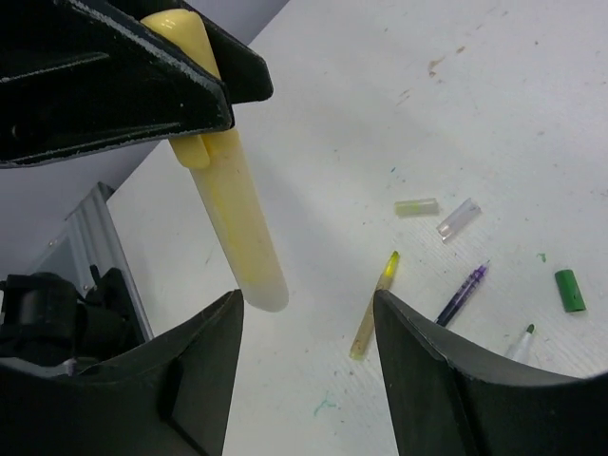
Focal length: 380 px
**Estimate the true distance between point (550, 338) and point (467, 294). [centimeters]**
6.5 cm

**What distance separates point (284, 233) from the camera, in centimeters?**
42.6 cm

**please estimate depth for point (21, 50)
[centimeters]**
10.1 cm

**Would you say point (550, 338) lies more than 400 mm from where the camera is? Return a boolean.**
false

